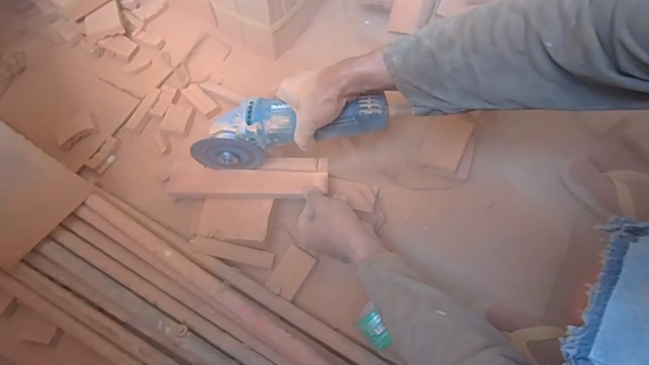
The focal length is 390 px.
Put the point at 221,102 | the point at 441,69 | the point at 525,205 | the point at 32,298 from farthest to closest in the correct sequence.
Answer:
the point at 221,102
the point at 525,205
the point at 32,298
the point at 441,69

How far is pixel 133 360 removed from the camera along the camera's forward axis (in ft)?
1.648

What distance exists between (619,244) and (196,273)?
461mm

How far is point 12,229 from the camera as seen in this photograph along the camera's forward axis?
506 mm

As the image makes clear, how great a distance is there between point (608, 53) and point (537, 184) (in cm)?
36.5

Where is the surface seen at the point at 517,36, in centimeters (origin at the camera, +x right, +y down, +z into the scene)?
(16.8, -12.7, 33.7)

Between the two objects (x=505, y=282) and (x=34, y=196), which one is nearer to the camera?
(x=34, y=196)

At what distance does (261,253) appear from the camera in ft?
1.917

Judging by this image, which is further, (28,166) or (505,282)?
(505,282)

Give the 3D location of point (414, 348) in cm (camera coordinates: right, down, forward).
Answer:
(8.7, 15.9, 37.2)

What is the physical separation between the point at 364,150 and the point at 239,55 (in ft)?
1.059

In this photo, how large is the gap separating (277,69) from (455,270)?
1.545ft

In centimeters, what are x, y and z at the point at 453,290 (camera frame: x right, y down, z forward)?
(18.6, 15.6, 56.0)

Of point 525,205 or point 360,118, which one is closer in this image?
point 360,118

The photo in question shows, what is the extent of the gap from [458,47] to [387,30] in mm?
428

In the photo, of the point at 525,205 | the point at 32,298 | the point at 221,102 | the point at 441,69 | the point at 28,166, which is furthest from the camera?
the point at 221,102

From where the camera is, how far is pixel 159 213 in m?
0.622

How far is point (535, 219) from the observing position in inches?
24.08

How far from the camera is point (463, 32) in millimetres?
369

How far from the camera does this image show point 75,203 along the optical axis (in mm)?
555

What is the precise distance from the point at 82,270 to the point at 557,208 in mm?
714

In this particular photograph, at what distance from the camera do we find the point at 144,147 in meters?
0.661

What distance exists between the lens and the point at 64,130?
0.663m
